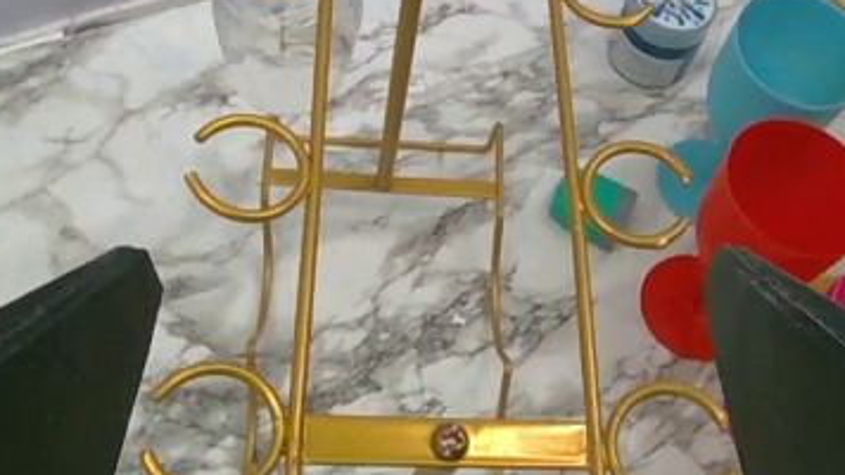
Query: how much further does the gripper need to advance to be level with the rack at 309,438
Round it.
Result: 1 centimetre
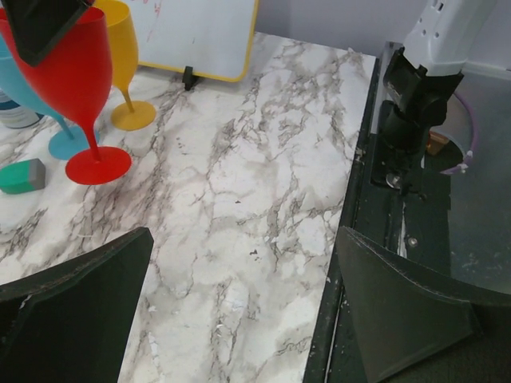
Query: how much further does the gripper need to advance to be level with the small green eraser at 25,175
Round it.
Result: 21 centimetres
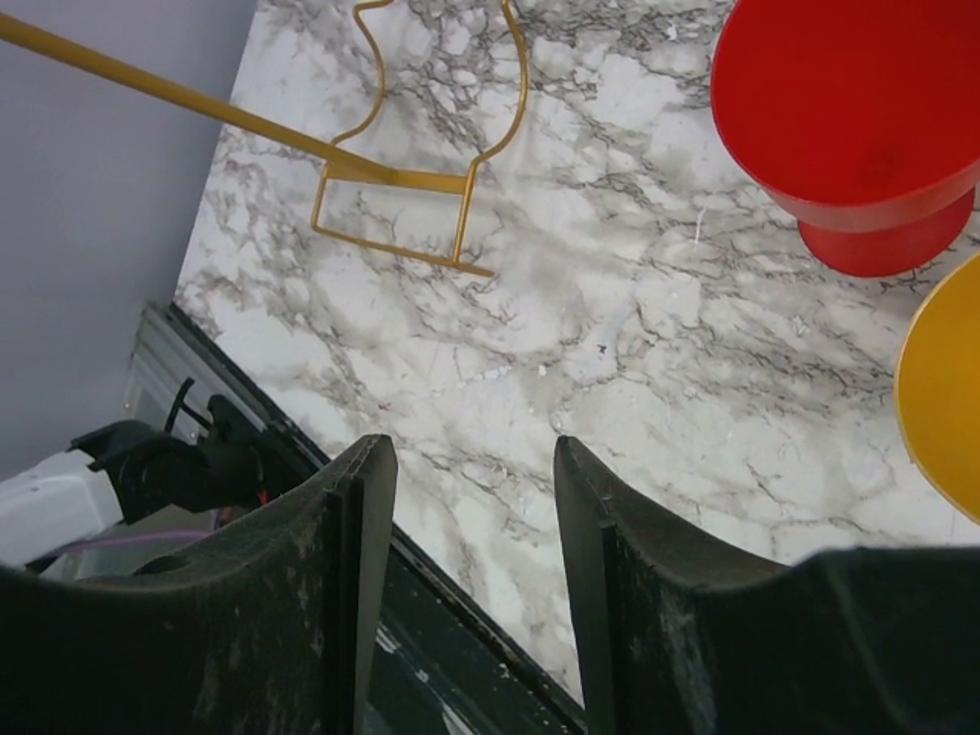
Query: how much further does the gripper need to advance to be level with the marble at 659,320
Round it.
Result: 18 centimetres
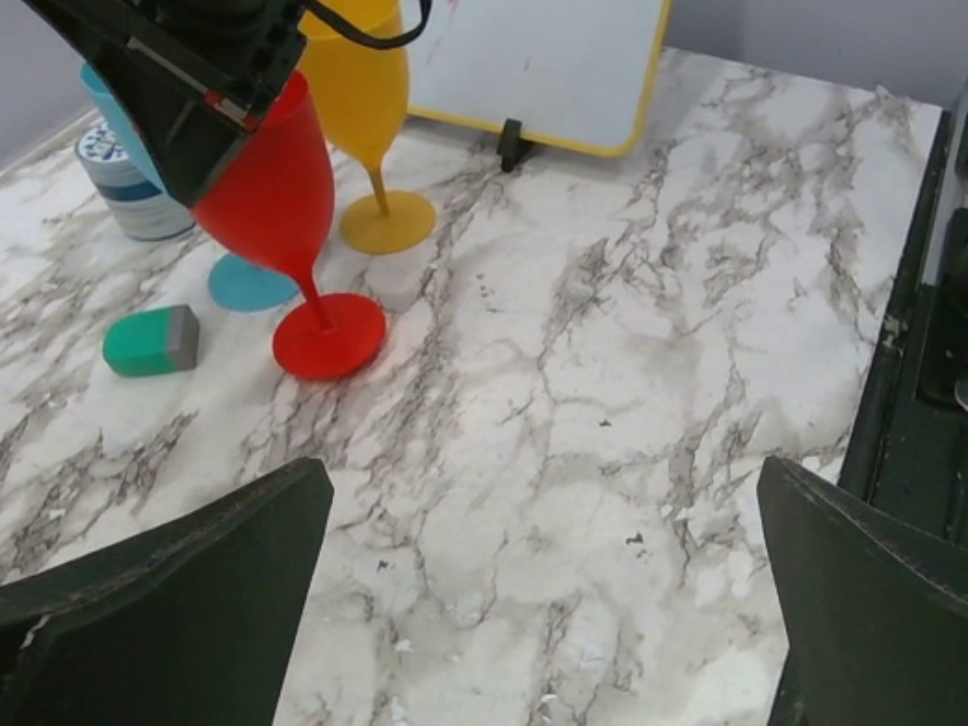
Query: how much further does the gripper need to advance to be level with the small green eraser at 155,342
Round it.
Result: 24 centimetres
